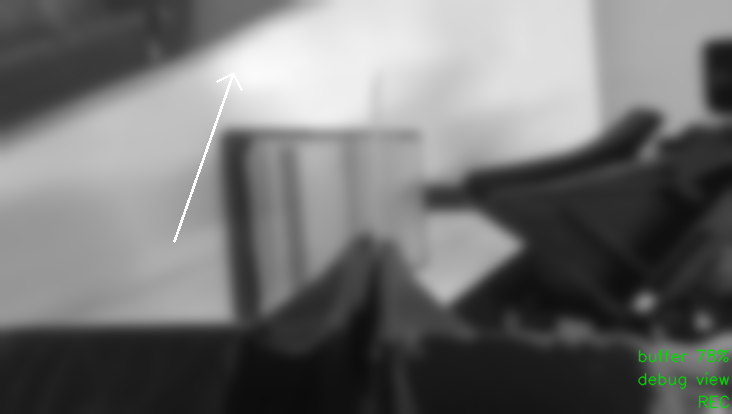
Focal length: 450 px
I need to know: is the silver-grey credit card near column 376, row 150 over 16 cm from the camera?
yes

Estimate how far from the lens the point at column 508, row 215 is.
20.3 cm

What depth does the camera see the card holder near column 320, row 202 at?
27.1 cm

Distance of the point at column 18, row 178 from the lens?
17.8 cm

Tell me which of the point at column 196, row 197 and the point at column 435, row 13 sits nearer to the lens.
the point at column 196, row 197

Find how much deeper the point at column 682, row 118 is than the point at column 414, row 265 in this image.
25.8 cm

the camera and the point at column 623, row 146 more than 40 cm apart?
no

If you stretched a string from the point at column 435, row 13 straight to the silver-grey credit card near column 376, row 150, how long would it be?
13.9 cm

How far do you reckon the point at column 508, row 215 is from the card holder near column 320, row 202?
11.5 cm

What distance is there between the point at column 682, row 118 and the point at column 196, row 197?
64.9 cm

